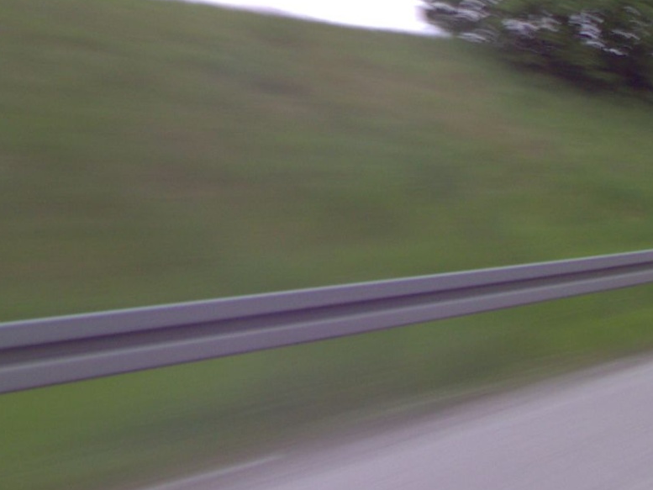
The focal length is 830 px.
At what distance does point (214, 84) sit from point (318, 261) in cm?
511

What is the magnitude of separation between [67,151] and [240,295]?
2.76 metres

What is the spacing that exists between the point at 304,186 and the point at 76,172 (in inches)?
125

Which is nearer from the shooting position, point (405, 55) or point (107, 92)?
point (107, 92)

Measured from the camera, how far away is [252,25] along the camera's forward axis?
56.3 feet

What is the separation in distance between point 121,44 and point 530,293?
8760 mm

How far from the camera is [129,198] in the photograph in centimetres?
934

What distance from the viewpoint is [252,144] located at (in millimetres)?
11778

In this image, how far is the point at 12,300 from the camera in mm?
6984

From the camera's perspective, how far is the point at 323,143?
1272cm

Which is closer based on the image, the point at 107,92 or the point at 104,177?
the point at 104,177

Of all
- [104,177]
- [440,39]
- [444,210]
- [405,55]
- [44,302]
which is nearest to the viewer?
[44,302]

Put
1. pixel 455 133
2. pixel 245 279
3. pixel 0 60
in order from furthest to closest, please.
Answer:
1. pixel 455 133
2. pixel 0 60
3. pixel 245 279

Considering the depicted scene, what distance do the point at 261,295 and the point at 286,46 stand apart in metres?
9.80

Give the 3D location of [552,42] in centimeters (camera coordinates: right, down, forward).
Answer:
(697, -605, 2587)

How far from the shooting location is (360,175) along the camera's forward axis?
468 inches

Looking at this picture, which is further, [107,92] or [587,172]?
[587,172]

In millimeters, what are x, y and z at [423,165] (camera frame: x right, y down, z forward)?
(1563, -1226, 13489)

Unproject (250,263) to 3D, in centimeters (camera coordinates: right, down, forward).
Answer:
(-83, 19, 903)

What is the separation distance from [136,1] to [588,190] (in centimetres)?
936

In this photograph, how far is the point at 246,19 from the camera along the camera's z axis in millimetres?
17295

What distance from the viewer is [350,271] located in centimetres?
910

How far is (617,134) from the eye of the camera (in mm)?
21228
